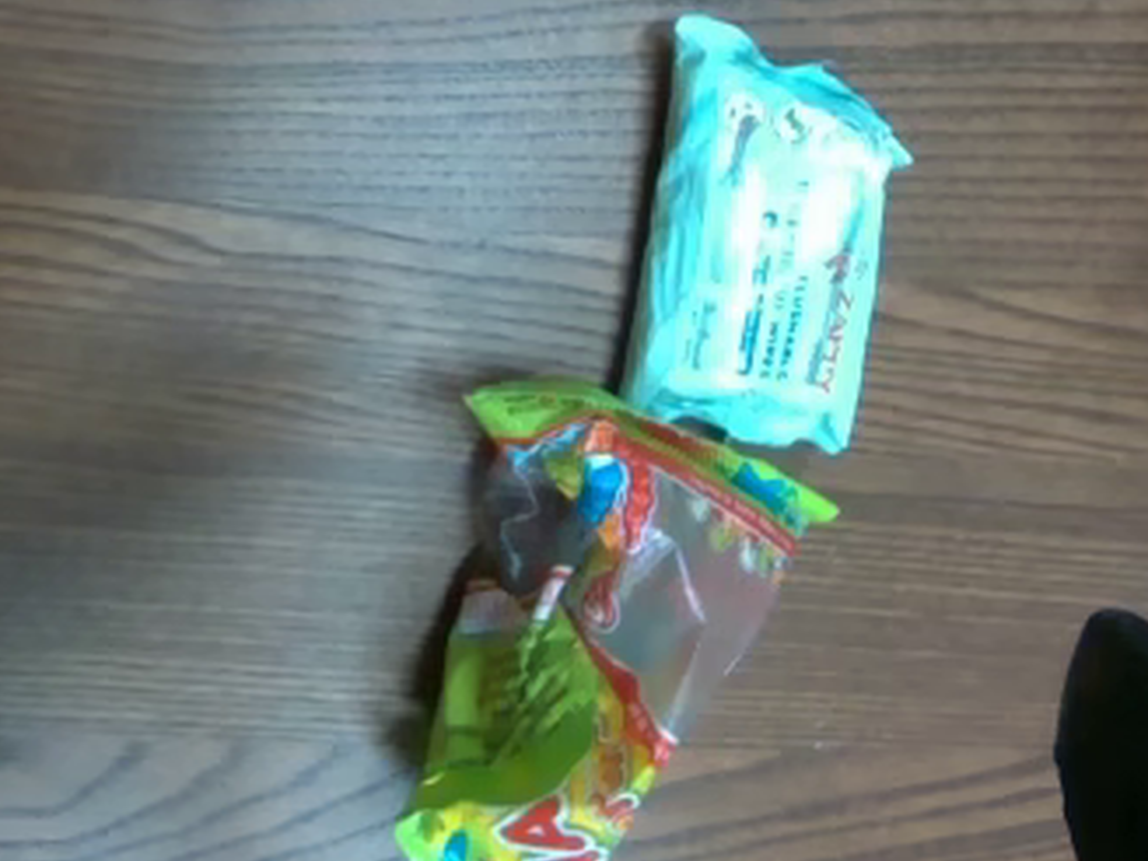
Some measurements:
Q: real length of the packet at (782,152)? (in cm) Digits only.
A: 11.3
Q: Tell me the distance from the viewpoint to the packet at (782,152). (in cm) Digits only.
A: 33.6
Q: Looking at the picture, what's the actual width of the packet at (782,152)? (in cm) Digits only.
A: 6.9
